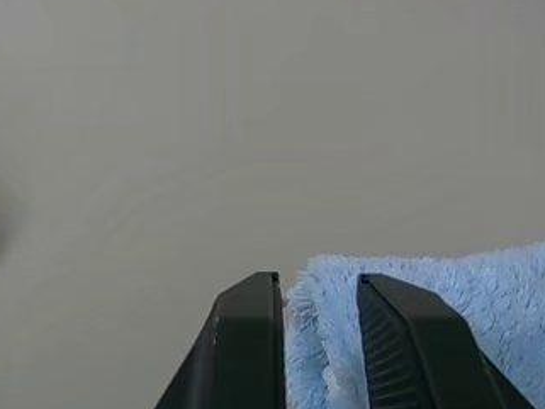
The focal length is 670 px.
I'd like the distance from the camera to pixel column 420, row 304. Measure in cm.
approximately 8.2 centimeters
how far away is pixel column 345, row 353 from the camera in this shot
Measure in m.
approximately 0.098 meters
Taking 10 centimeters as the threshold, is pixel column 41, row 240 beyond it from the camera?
yes
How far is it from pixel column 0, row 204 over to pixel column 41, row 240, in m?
approximately 0.017 meters
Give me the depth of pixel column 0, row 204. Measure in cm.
approximately 18.4 centimeters
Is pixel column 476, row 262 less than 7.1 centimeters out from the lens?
no
